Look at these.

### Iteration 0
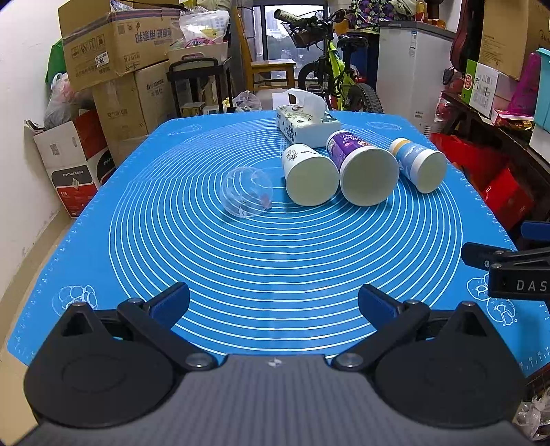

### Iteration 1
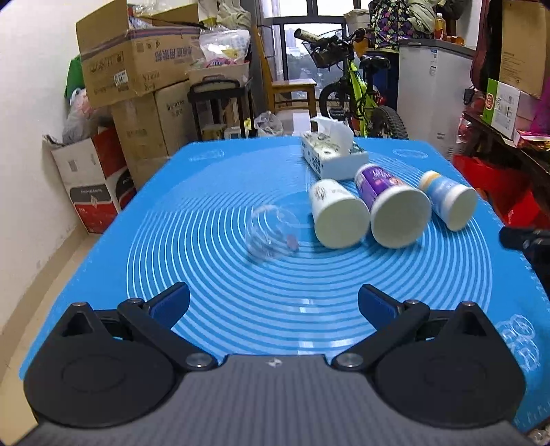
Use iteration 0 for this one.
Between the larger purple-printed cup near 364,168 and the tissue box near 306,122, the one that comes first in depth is the larger purple-printed cup.
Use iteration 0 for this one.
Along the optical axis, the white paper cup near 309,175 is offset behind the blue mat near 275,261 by 4 centimetres.
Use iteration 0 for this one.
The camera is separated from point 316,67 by 134 centimetres.
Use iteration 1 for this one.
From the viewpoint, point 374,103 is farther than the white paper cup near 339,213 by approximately 69 centimetres.
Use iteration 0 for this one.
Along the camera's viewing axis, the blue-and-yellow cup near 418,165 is 31 centimetres out.
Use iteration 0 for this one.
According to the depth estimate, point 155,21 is 63 centimetres from the camera.
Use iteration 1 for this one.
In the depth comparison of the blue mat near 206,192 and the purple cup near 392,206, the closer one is the purple cup.
